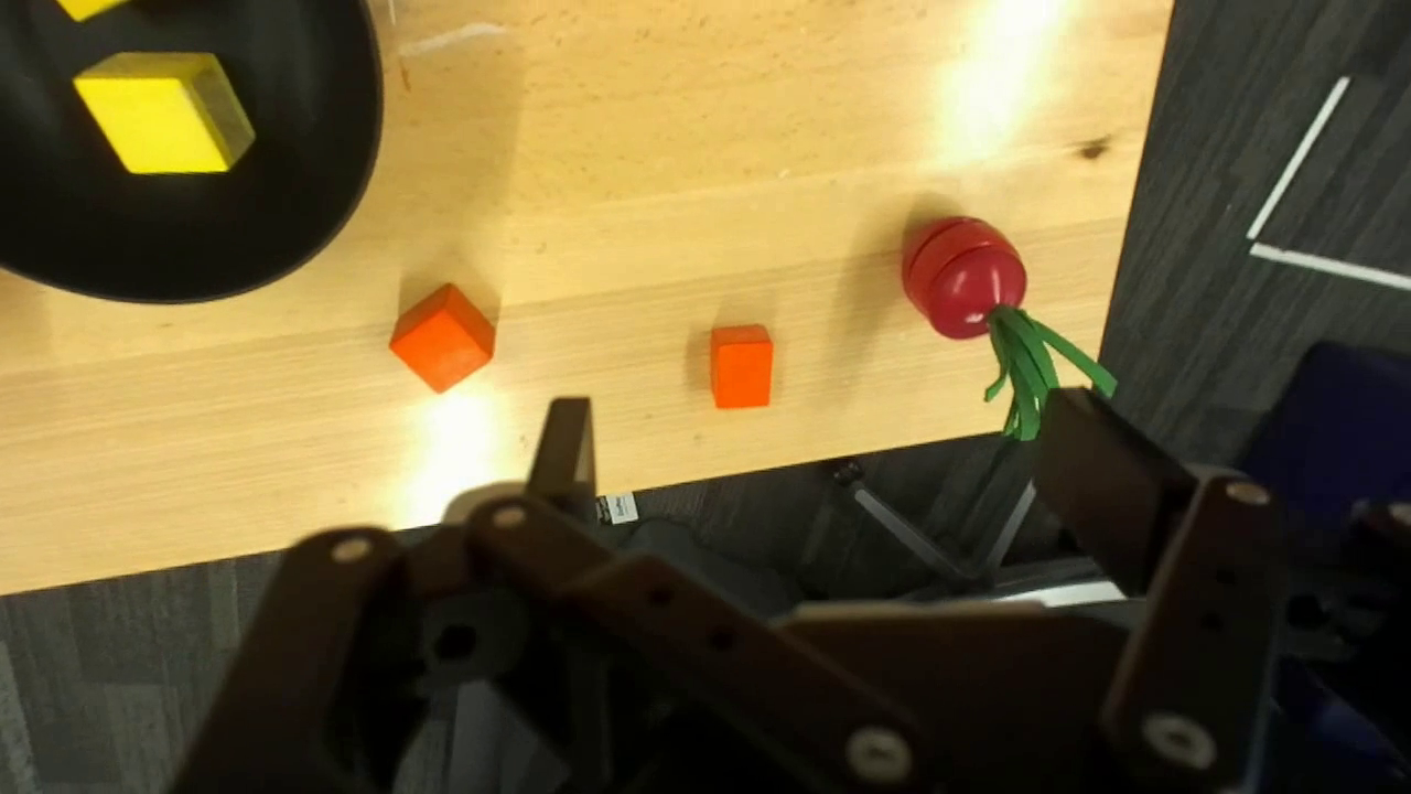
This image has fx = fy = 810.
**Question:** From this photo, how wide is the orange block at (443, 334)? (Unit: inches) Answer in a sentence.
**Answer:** The true width of the orange block at (443, 334) is 1.6 inches.

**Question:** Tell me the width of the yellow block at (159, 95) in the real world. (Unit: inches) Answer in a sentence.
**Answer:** Side to side, the width of the yellow block at (159, 95) is about 1.9 inches.

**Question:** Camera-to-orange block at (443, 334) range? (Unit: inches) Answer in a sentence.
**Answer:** The distance between the lens and the orange block at (443, 334) is 14.6 inches.

